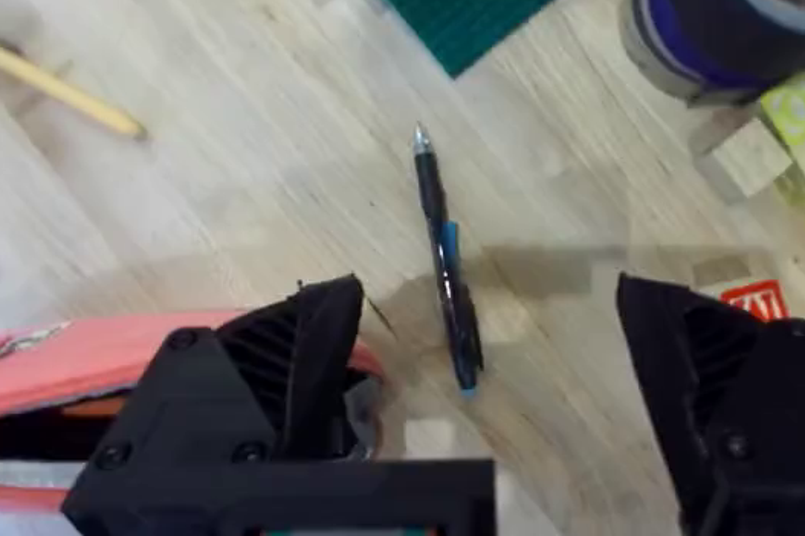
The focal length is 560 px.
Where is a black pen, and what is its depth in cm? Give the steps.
Position in the image: (454, 292)
Edge pixels: (421, 124), (474, 392)
Size in pixels = sqrt((474 - 421)^2 + (392 - 124)^2) = 273 px
Physical size: about 14.7 cm
Depth = focal length * physical size / size in pixels = 560 * 14.7 / 273 = 30.2 cm
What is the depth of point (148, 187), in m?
0.31
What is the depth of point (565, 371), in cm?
30.2
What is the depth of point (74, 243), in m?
0.31
